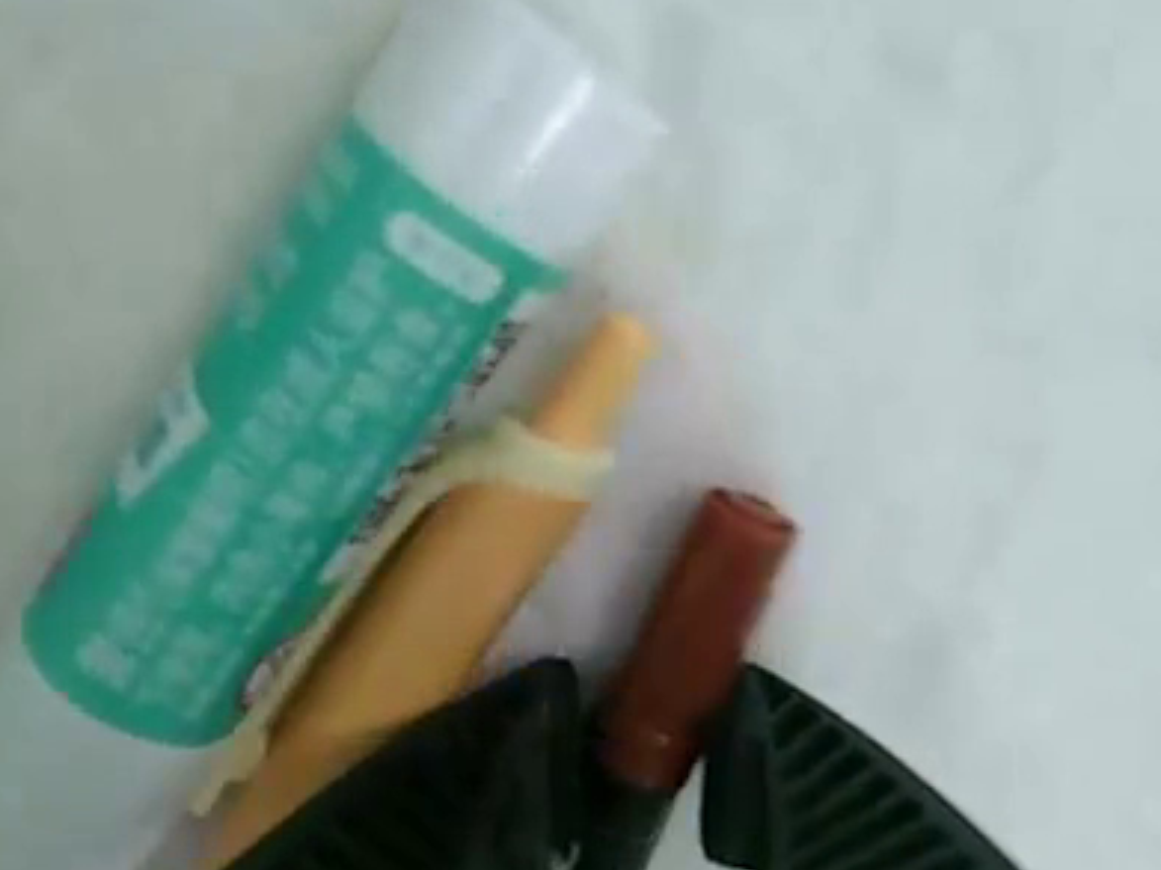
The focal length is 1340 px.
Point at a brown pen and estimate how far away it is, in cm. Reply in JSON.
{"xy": [684, 622], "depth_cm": 12.7}
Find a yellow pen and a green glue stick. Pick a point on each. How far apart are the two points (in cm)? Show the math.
Yellow pen: pixel (461, 592), depth ≈ 11.6 cm
Green glue stick: pixel (313, 443), depth ≈ 9.9 cm
Difference in the image plane ≈ 1.5 cm
Depth difference = 11.6 - 9.9 = 1.7 cm
Distance = √(difference in the image plane² + depth difference²) = √(1.5² + 1.7²) = 2.3 cm
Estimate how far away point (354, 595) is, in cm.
11.7
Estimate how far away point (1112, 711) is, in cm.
13.2
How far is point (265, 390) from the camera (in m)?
0.10
